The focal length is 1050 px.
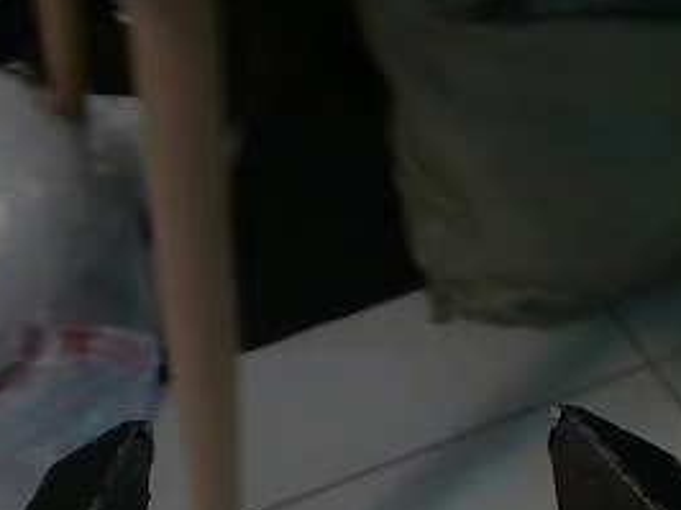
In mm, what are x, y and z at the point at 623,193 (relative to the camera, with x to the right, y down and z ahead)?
(237, -51, 899)

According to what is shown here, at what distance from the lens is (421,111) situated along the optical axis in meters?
0.93

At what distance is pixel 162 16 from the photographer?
0.50 meters

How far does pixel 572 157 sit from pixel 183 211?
417 mm

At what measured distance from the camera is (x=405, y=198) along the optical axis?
3.409ft

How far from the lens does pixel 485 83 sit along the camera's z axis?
33.83 inches

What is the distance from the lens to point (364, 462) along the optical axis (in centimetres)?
95.0

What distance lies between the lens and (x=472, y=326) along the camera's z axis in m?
1.05

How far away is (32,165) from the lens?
0.91 metres

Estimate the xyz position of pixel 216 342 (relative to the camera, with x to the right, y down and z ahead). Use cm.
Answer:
(-7.5, 5.2, 62.4)

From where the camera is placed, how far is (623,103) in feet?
2.77

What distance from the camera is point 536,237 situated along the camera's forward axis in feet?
3.07

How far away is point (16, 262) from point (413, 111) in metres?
0.37

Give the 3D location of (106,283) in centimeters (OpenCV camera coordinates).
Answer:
(-23.0, 2.7, 101.8)
